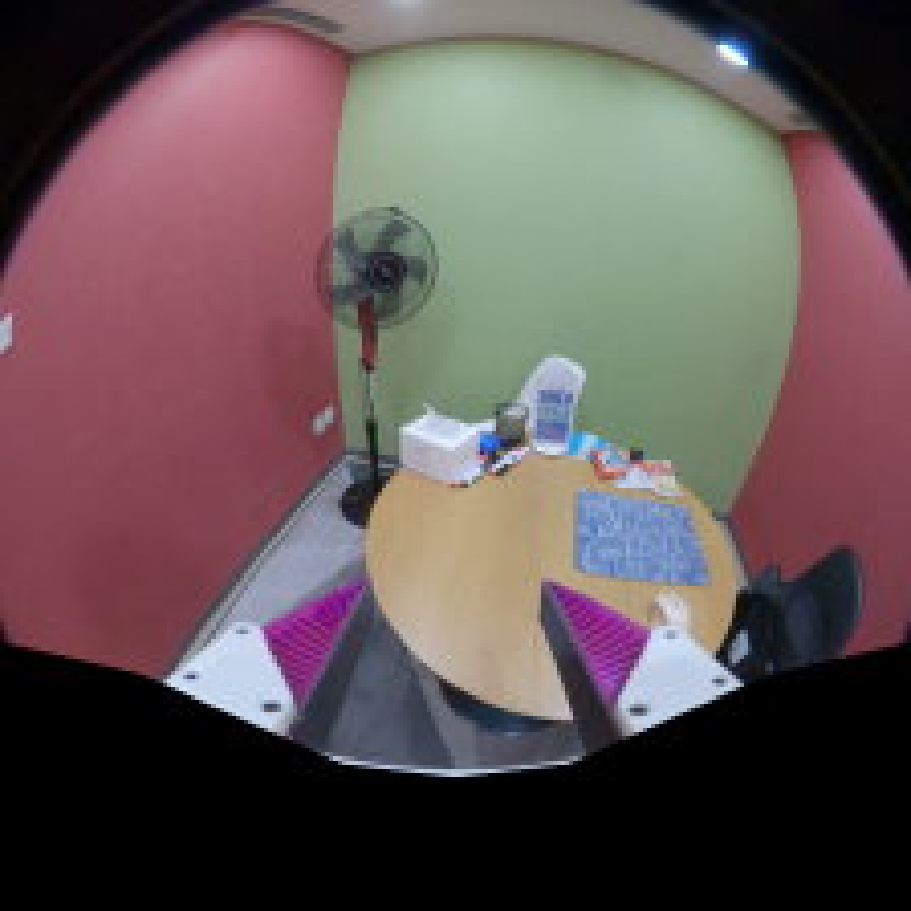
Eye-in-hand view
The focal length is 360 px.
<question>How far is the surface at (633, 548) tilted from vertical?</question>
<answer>About 89°</answer>
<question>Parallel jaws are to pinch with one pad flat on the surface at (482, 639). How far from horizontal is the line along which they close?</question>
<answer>About 90°</answer>
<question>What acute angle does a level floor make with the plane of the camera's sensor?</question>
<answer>About 57°</answer>
